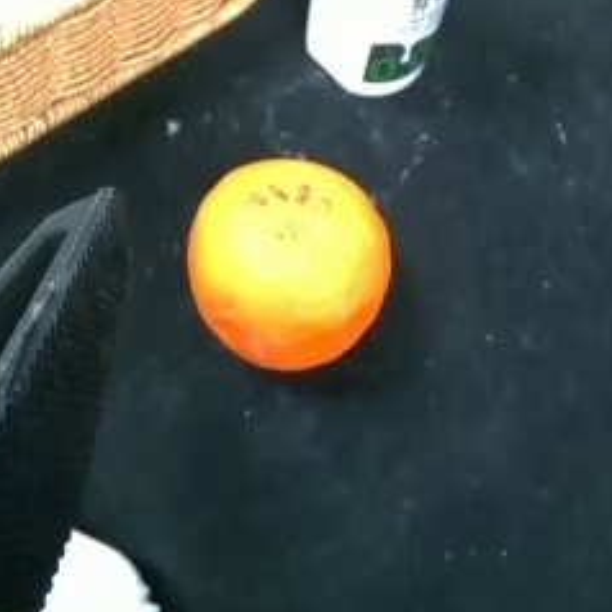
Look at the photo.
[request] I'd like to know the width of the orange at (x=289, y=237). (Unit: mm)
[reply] I'd estimate 68 mm.
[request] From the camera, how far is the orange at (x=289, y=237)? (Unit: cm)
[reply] It's roughly 27.0 cm from the lens.
